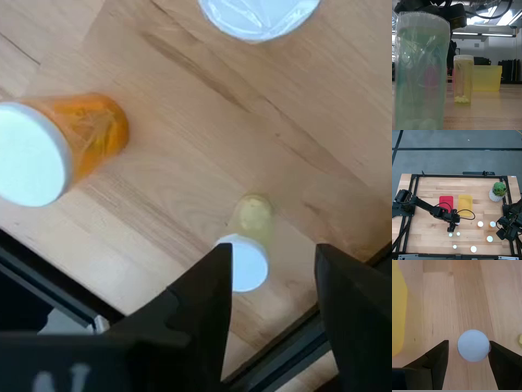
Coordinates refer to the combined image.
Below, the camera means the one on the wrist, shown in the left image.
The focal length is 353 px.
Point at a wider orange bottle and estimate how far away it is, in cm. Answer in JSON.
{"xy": [40, 147], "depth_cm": 13.9}
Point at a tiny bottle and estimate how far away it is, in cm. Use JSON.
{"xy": [245, 253], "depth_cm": 15.1}
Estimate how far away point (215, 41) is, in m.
0.179
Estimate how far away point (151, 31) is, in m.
0.181
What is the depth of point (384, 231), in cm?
20.8
